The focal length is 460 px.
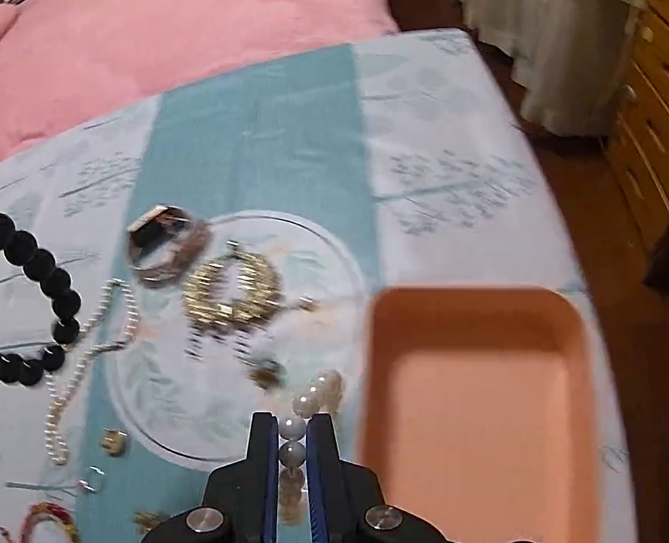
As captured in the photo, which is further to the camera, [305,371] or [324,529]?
[305,371]

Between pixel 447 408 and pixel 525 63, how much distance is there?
125.8 cm

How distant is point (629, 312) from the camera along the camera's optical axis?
0.928 metres

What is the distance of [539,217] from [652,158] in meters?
0.778

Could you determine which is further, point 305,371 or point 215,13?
point 215,13

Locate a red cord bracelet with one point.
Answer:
(46, 527)

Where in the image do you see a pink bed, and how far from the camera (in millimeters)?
(193,4), 948 millimeters

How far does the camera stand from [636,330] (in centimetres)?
90.2

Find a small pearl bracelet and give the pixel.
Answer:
[319,388]

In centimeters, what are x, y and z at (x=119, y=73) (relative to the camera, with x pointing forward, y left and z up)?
(83.6, 43.7, 43.0)

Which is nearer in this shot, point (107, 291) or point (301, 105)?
point (107, 291)

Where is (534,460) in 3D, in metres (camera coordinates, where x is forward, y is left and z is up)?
(0.240, -0.121, -0.108)

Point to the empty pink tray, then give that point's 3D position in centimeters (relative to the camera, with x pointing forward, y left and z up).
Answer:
[479,403], at (26.5, -9.0, -7.8)

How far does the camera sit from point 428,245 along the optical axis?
1.088ft

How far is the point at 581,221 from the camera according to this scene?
3.517 feet

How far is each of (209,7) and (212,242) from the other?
2.677 feet

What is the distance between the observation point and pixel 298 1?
826 millimetres

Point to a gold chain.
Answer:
(230, 290)

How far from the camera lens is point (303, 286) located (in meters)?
0.332

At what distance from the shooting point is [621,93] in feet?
2.997

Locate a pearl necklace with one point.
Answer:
(87, 358)

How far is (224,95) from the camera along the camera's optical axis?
0.478 metres

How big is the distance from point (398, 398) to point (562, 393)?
10.5cm
